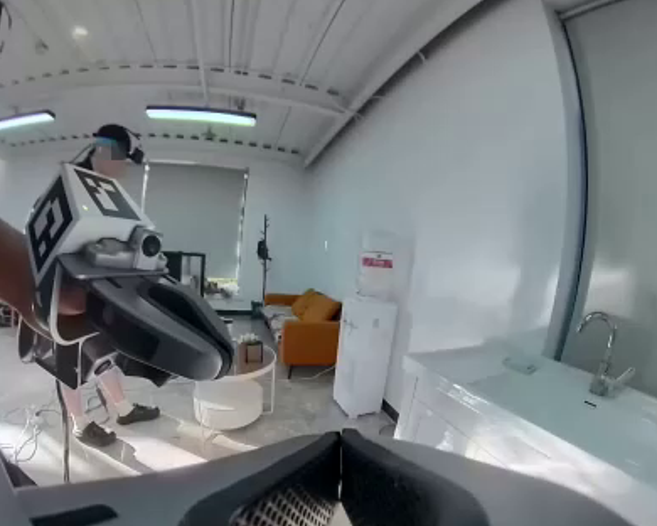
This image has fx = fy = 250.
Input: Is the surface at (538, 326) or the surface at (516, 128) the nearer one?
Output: surface at (538, 326)
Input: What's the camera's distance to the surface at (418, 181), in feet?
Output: 5.4
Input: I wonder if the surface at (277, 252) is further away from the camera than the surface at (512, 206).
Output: yes
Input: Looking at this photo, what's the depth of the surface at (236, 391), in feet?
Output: 4.4
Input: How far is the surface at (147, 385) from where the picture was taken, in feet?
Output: 5.4
